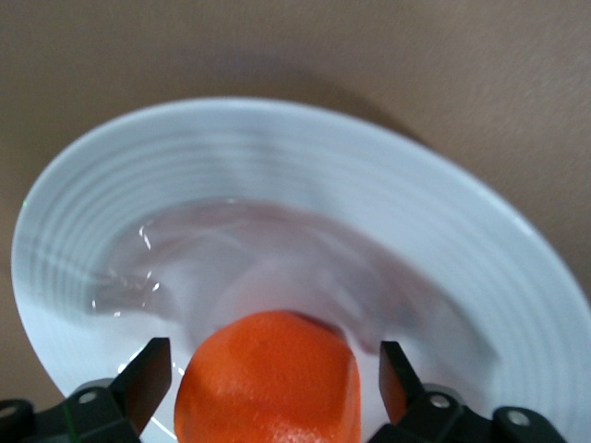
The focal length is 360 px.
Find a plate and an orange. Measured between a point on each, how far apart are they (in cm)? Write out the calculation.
Plate: pixel (305, 175), depth: about 10.7 cm
Orange: pixel (268, 378), depth: about 12.0 cm
Offset across the image: about 6.8 cm
Depth offset = 12.0 - 10.7 = 1.3 cm
Distance = sqrt(offset across the image^2 + depth offset^2) = sqrt(6.8^2 + 1.3^2) = 6.9 cm
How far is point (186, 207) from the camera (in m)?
0.128
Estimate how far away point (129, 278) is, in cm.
15.1
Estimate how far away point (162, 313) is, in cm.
16.3
